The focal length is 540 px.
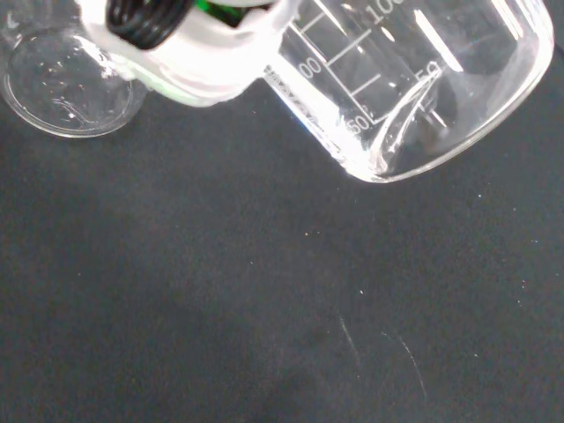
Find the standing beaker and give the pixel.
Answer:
(66, 89)

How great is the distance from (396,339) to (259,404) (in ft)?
0.27

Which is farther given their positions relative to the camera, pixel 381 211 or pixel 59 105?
pixel 381 211

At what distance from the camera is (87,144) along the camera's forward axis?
0.781 ft

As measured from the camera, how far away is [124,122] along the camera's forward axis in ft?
0.81

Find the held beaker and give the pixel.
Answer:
(414, 79)

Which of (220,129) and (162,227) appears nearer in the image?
(162,227)

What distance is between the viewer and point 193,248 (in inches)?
9.60

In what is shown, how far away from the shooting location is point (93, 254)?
22.4 cm

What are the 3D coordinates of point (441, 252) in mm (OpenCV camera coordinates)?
(90, 23, 310)

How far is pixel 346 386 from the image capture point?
10.02 inches

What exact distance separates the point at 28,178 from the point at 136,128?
5.2 centimetres

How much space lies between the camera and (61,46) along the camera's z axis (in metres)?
0.25

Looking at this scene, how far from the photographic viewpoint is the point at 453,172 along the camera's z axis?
33.8cm

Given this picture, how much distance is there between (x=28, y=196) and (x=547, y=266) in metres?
0.30

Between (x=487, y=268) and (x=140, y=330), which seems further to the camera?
(x=487, y=268)

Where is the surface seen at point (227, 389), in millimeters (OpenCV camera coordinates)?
(-24, 75, 229)

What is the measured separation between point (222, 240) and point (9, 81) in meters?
0.11

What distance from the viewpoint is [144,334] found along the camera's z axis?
222mm
